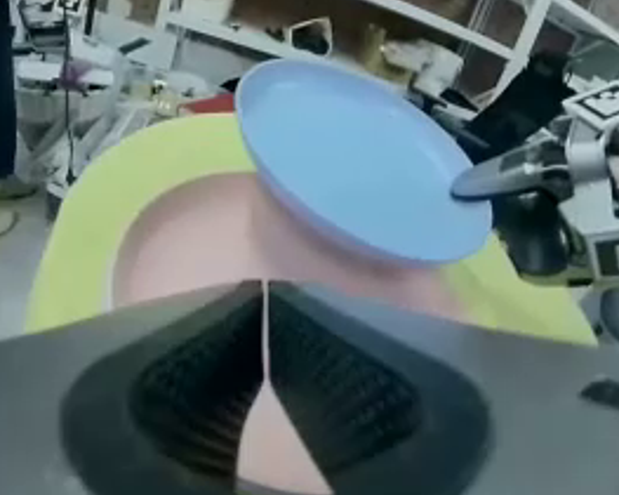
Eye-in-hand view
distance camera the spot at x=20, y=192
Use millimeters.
1007
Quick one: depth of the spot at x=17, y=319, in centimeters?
82.6
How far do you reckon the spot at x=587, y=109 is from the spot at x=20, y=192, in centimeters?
144.2
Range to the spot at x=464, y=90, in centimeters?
237.1
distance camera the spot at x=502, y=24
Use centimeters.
207.6
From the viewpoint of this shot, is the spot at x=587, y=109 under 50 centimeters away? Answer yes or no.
Yes
